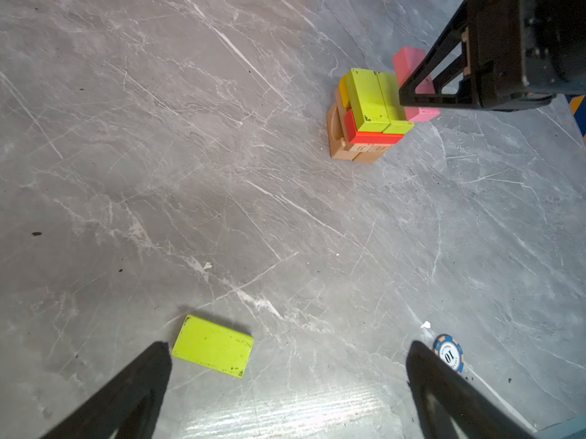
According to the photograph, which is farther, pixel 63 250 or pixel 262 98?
pixel 262 98

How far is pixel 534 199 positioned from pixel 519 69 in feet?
1.258

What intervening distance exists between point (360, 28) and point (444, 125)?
0.641 ft

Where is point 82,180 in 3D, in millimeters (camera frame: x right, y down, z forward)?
(-190, -33, 218)

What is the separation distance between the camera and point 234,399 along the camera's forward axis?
0.696 ft

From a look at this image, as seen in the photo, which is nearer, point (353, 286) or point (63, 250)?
point (63, 250)

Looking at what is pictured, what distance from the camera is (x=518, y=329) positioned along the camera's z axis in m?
0.324

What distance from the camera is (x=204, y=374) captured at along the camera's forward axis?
0.210 meters

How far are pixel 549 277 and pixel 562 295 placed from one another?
0.030 m

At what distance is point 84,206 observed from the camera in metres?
0.214

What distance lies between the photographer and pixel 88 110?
235 mm

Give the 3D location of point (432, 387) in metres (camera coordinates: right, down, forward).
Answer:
(0.045, 0.051, 0.082)

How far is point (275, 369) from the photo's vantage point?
0.747 ft

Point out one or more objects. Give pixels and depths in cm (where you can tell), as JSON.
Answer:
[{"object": "small round blue-and-white chip", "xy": [448, 355]}, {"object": "grey marble desk", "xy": [288, 228], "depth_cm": 26.6}, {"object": "block tower", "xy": [368, 95], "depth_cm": 24.6}]

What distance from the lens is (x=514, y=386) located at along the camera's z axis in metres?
0.300

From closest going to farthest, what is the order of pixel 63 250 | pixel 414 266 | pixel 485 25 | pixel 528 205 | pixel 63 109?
pixel 485 25 → pixel 63 250 → pixel 63 109 → pixel 414 266 → pixel 528 205

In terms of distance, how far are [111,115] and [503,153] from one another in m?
0.553

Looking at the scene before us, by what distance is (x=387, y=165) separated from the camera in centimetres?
33.0
